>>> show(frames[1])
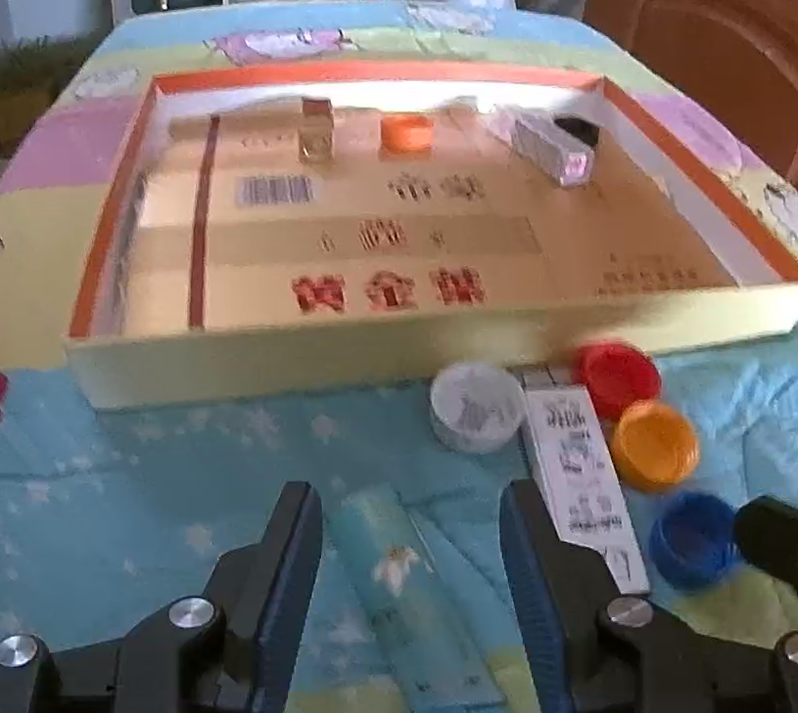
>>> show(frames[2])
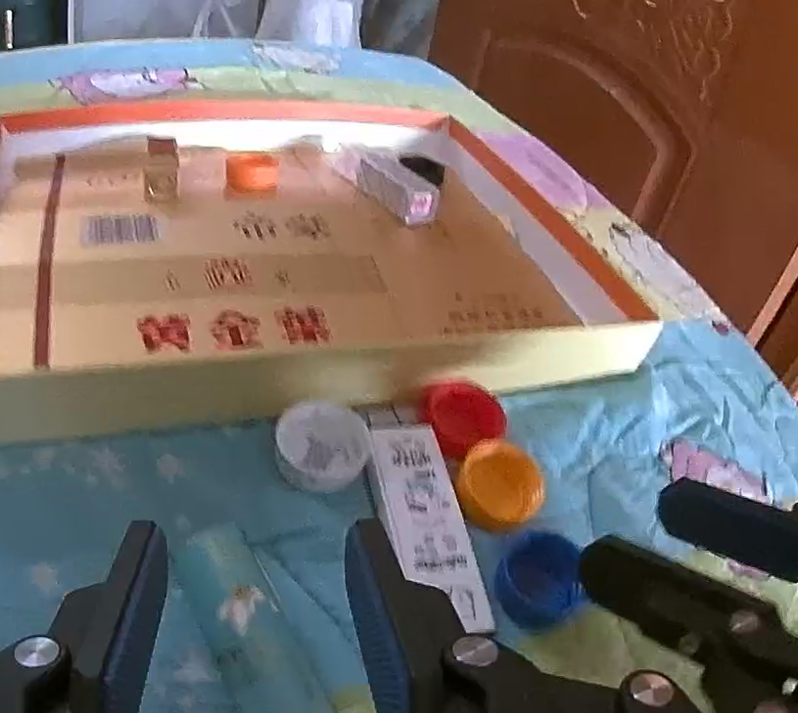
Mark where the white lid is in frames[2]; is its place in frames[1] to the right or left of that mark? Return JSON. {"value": "right"}
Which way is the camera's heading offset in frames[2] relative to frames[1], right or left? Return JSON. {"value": "right"}
